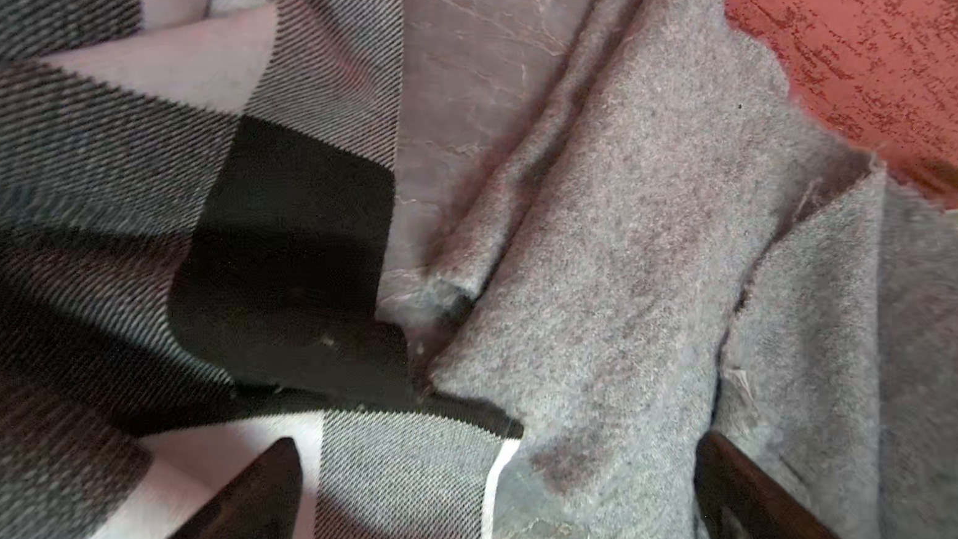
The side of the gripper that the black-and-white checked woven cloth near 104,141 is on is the left.
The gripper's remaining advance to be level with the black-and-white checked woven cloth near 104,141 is 6.0 cm.
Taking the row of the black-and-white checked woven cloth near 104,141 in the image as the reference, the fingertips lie below it.
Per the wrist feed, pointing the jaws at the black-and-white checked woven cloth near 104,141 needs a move up.
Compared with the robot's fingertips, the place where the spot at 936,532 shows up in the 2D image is lower.
